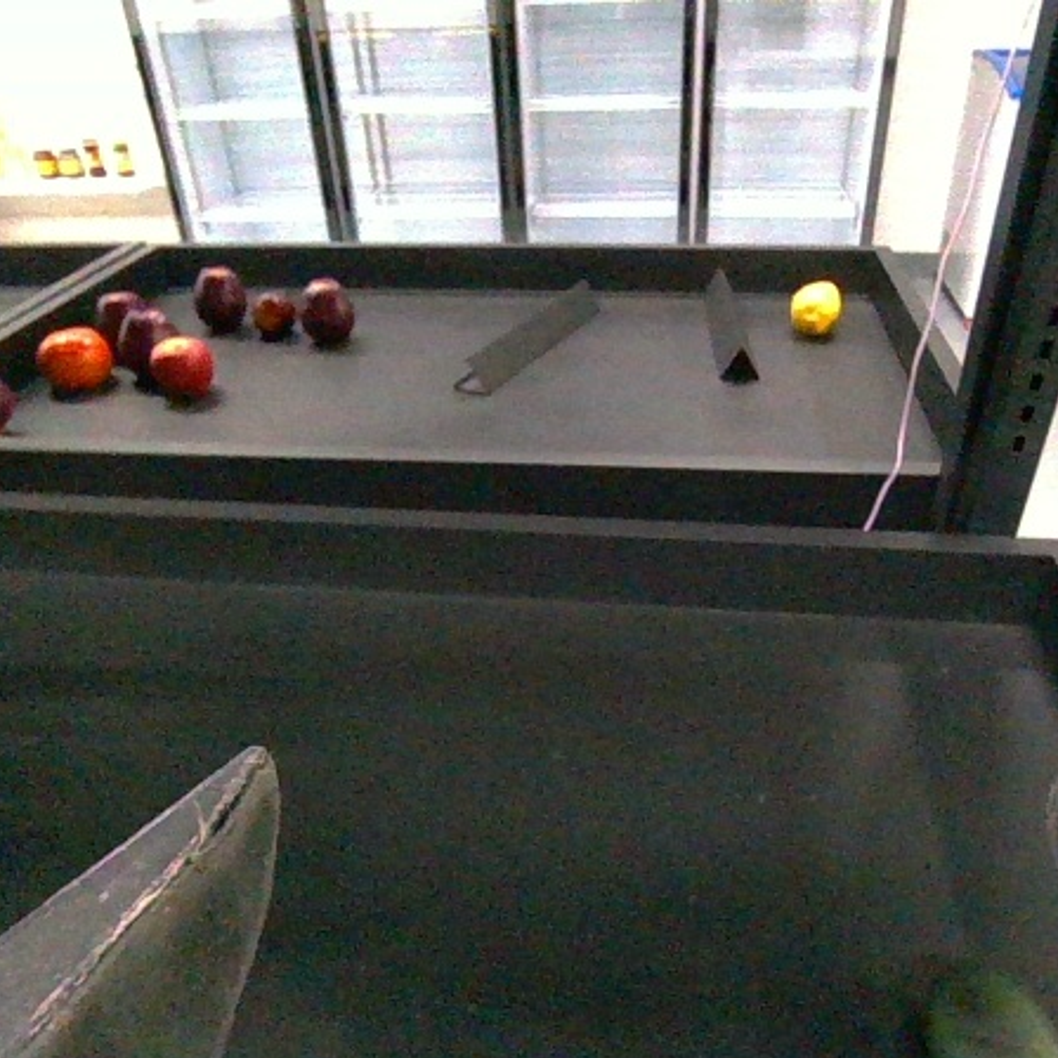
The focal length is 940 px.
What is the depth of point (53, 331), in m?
1.281
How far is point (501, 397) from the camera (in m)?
1.148
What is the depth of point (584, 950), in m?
0.520
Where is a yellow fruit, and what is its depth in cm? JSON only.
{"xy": [818, 301], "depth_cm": 127.8}
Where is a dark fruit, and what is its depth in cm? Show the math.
Location: (327, 305)
Edge pixels: (327, 279), (327, 345)
Span in pixels = 345 - 279 = 66 px
Physical span ≈ 9.2 cm
Depth = focal length · physical span / span in pixels = 940 · 9.2 / 66 = 131.0 cm
